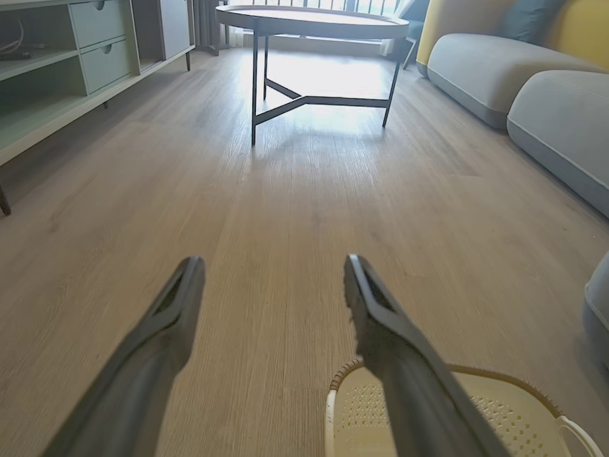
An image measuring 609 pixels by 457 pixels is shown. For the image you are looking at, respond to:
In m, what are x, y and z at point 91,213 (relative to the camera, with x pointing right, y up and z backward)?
(-0.622, 0.045, -0.986)

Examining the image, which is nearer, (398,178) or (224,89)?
(398,178)

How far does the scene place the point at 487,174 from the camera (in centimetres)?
137.9

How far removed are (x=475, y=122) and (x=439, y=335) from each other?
1556mm

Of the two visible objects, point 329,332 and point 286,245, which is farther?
point 286,245

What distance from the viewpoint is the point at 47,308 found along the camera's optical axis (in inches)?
27.56

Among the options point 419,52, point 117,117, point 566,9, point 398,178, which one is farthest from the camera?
point 419,52

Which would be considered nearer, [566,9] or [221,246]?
[221,246]

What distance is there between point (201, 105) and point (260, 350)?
1520mm

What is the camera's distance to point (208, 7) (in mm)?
2828

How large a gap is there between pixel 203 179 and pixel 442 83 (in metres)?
1.861

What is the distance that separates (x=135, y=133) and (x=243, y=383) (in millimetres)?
1263

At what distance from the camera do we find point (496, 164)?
1466 mm

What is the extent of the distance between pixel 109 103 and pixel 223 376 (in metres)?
1.709

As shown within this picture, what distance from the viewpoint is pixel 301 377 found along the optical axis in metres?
0.629

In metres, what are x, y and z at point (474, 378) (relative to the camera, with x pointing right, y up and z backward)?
(0.228, -0.202, -0.487)

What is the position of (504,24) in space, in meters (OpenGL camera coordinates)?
(1.351, 1.384, -2.387)

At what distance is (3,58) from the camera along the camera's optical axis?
3.267 ft

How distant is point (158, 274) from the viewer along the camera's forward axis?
0.804m

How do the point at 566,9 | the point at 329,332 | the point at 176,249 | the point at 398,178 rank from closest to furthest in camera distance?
1. the point at 329,332
2. the point at 176,249
3. the point at 398,178
4. the point at 566,9

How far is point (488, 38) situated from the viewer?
2.174 meters

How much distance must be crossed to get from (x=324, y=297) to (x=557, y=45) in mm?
2264

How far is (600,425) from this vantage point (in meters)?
0.602
